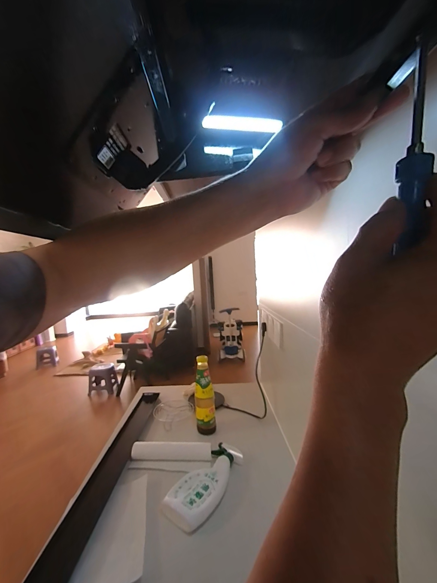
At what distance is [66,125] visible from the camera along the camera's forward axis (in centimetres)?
33.3

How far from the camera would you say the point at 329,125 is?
24.7cm

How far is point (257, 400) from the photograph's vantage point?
1.007 meters

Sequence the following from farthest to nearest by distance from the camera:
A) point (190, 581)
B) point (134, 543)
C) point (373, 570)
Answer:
point (134, 543), point (190, 581), point (373, 570)

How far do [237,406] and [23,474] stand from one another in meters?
1.421

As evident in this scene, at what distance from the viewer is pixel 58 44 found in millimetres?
281

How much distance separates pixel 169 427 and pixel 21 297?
805 millimetres

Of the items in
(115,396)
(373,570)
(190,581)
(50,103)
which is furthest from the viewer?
(115,396)

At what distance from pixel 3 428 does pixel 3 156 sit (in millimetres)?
2385

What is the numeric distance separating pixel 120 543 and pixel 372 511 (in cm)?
57.2

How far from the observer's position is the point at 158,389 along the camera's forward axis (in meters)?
1.134

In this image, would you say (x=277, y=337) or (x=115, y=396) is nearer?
(x=277, y=337)

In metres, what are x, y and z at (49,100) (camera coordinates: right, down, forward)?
(-0.208, -0.229, 0.303)

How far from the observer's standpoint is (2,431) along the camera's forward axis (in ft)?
5.638

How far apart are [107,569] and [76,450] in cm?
148.6

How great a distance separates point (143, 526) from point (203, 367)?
439 mm

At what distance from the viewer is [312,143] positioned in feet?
0.819

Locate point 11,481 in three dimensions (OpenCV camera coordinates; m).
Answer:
(-1.188, 1.087, 1.267)

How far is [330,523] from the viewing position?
0.424 feet

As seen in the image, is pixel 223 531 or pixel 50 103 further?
pixel 223 531

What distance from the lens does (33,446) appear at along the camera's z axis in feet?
5.245

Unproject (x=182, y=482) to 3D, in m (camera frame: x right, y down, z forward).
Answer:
(-0.094, 0.472, 0.590)

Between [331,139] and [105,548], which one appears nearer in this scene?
[331,139]
